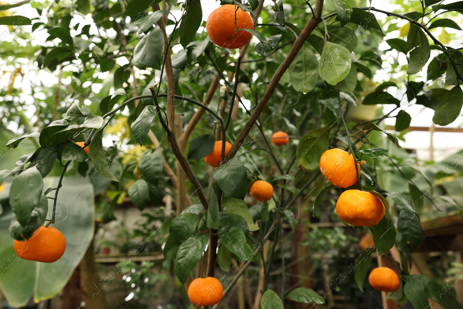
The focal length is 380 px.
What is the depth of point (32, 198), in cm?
37.4
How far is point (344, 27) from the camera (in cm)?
60.1
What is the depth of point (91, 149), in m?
0.456
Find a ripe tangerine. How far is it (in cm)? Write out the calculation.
Location: (42, 245)
Edge pixels: (15, 251), (65, 241)
Span in the image = sqrt((65 - 15)^2 + (251 - 241)^2) = 51 px
Real span: about 6.3 cm
Distance from the camera = focal length * real span / span in the image = 380 * 6.3 / 51 = 46.9 cm
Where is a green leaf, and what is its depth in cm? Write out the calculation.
Location: (25, 193)
Edge pixels: (19, 222), (32, 166)
Span in the image = sqrt((32 - 19)^2 + (222 - 166)^2) = 57 px
Real span: about 5.7 cm
Distance from the camera = focal length * real span / span in the image = 380 * 5.7 / 57 = 38.0 cm
